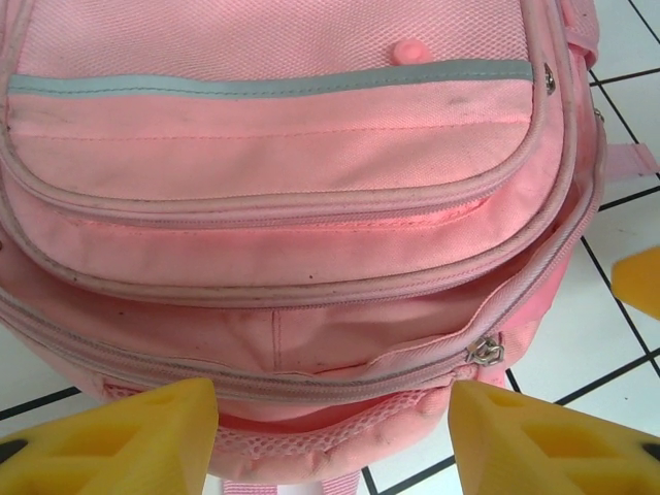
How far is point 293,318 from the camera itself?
14.6cm

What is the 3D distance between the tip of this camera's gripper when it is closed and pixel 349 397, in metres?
0.050

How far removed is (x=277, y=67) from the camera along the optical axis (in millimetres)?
162

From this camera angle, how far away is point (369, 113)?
0.155 meters

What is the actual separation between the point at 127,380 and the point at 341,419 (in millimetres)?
77

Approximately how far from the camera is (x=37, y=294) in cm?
14.1

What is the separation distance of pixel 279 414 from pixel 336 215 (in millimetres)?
73

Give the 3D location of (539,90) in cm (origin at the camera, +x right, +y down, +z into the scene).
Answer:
(8.5, -6.4, 16.2)

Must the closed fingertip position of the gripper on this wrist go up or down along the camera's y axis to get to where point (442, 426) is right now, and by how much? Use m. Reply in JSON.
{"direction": "down", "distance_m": 0.061}

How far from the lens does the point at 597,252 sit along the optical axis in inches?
10.97

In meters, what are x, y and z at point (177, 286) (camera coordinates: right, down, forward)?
(-0.052, 0.013, 0.142)

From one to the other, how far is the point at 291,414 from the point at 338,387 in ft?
0.067

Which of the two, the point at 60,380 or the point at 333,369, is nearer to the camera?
the point at 333,369

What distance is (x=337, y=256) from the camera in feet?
0.487

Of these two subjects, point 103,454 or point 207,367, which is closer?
point 103,454

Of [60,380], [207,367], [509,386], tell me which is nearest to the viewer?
[207,367]

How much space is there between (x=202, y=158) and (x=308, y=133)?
40mm

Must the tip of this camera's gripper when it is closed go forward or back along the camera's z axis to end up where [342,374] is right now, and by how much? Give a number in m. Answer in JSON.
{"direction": "forward", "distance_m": 0.048}

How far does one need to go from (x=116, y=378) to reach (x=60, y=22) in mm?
142

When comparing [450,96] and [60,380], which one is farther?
[60,380]

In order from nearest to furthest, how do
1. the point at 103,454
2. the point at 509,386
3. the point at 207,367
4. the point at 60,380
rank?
1. the point at 103,454
2. the point at 207,367
3. the point at 60,380
4. the point at 509,386

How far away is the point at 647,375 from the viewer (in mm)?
253

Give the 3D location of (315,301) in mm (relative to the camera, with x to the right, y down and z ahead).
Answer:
(-5, 18, 145)

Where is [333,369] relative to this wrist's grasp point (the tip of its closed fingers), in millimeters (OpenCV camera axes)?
(1, 8, 49)

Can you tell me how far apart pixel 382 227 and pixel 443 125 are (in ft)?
0.154

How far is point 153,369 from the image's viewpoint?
0.141 meters

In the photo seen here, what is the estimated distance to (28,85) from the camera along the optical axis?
15.0 centimetres
